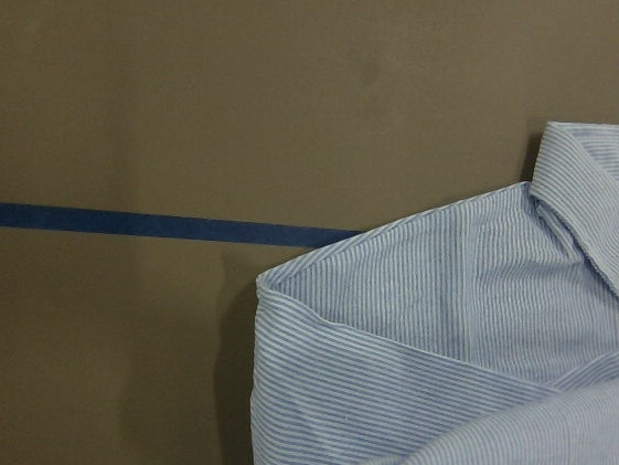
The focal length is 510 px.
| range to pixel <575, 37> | 302 millimetres |
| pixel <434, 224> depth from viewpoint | 263 millimetres |
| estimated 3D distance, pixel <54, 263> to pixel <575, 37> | 302 millimetres |
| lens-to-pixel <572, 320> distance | 285 millimetres |
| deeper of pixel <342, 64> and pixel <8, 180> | Pixel <342, 64> |
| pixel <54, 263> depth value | 210 millimetres |
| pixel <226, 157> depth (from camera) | 235 millimetres |
